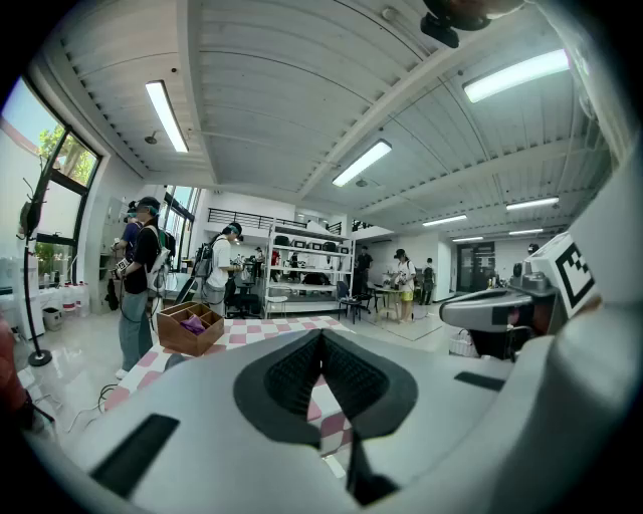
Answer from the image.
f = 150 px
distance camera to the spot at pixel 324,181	305 cm
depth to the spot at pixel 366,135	169 cm
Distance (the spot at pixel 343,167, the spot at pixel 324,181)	66 cm
